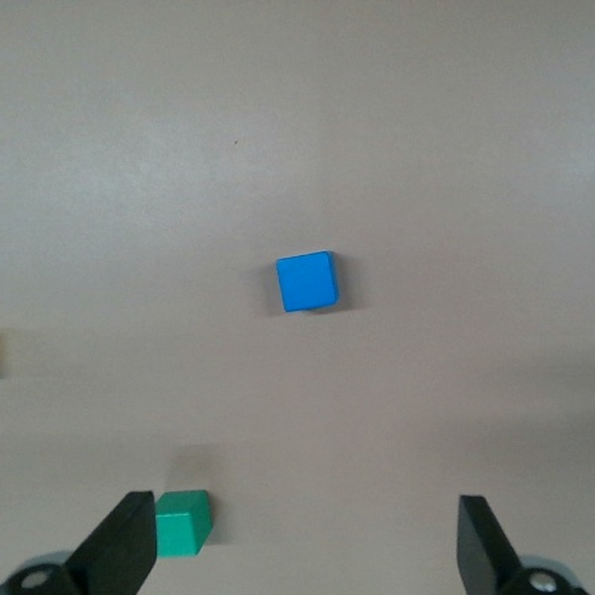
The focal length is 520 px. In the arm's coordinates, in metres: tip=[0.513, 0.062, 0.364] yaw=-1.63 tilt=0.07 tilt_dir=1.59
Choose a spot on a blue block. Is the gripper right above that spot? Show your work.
Blue block: at (306, 275)
Going straight down, the gripper lands at: (358, 335)
Gap right in the picture ≈ -0.046 m
Gap up in the picture ≈ 0.063 m
Picture right, in the arm's axes = (cos(yaw), sin(yaw)) = (cos(-1.63), sin(-1.63)) = (-0.059, -0.998)
Picture up, in the arm's axes = (-sin(yaw), cos(yaw)) = (0.998, -0.059)
Move = gap right × picture right + gap up × picture up = -0.046 × (-0.059, -0.998) + 0.063 × (0.998, -0.059) = (0.066, 0.042) m
Goal = tip + move = (0.513, 0.062) + (0.066, 0.042) = (0.579, 0.104) m
Length of the move = √(0.066² + 0.042²) = 0.078 m
Lined up (within 0.02 m)? 0.078 ≥ 0.02, so no
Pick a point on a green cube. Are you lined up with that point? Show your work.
Green cube: at (185, 518)
Going straight down, the gripper lands at: (358, 335)
Gap right in the picture ≈ -0.177 m
Gap up in the picture ≈ -0.184 m
Picture right, in the arm's axes = (cos(yaw), sin(yaw)) = (cos(-1.63), sin(-1.63)) = (-0.059, -0.998)
Picture up, in the arm's axes = (-sin(yaw), cos(yaw)) = (0.998, -0.059)
Move = gap right × picture right + gap up × picture up = -0.177 × (-0.059, -0.998) + (-0.184) × (0.998, -0.059) = (-0.173, 0.188) m
Goal = tip + move = (0.513, 0.062) + (-0.173, 0.188) = (0.340, 0.250) m
Length of the move = √((-0.173)² + 0.188²) = 0.255 m
Lined up (within 0.02 m)? 0.255 ≥ 0.02, so no
